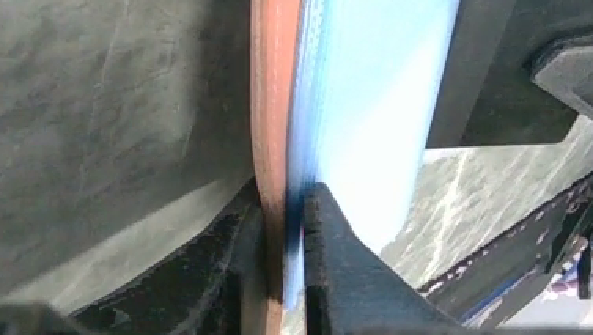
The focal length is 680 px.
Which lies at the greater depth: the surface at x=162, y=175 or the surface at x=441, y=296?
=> surface at x=441, y=296
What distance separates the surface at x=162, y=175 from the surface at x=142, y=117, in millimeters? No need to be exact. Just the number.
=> 18
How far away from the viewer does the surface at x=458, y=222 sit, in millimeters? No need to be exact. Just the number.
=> 299
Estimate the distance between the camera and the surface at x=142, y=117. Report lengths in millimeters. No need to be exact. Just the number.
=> 128
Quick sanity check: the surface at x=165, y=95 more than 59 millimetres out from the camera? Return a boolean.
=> true
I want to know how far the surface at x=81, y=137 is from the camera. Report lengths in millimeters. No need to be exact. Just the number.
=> 121
